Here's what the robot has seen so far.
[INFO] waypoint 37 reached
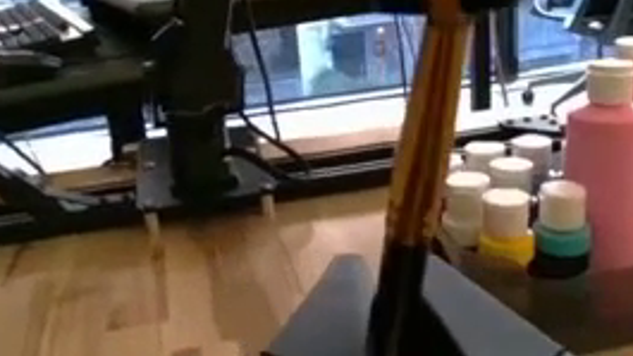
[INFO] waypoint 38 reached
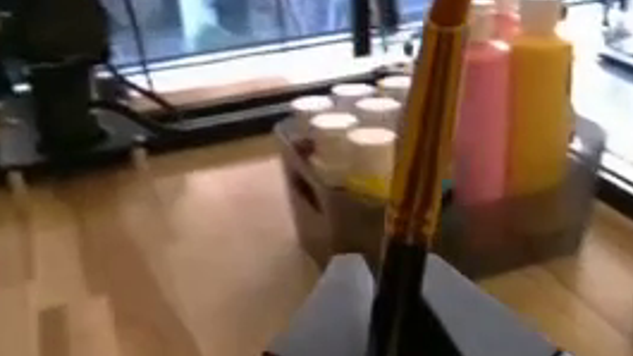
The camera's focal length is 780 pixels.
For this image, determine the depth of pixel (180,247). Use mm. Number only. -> 558
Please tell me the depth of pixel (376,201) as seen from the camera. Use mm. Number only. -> 454
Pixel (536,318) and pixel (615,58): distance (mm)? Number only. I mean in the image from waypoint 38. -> 3364
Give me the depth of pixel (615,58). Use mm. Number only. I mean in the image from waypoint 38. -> 3519
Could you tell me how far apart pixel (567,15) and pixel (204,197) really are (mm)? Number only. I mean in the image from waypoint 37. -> 2881
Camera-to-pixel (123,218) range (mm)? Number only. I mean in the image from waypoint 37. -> 710
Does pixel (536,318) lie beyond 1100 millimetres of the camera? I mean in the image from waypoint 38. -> no
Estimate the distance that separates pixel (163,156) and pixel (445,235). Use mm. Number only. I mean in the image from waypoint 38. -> 326
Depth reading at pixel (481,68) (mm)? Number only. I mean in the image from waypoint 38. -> 471
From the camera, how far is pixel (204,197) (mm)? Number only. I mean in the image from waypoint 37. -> 708
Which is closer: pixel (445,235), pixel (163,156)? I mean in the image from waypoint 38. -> pixel (445,235)
